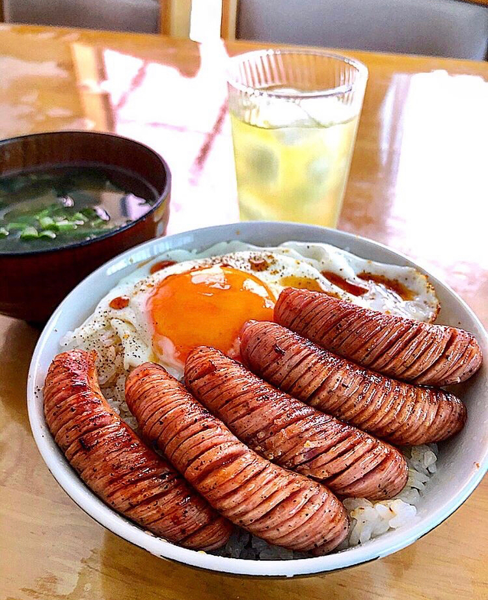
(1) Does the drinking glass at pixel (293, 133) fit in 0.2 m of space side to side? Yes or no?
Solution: yes
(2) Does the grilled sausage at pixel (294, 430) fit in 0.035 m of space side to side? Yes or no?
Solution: yes
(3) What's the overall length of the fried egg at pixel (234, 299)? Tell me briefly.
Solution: Maybe 0.148 m.
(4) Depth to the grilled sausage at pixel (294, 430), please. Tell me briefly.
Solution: Maybe 0.312 m.
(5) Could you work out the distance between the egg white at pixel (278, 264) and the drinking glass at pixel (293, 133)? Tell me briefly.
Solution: roughly 0.067 m
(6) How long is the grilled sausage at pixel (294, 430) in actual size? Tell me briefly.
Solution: Approximately 0.084 m.
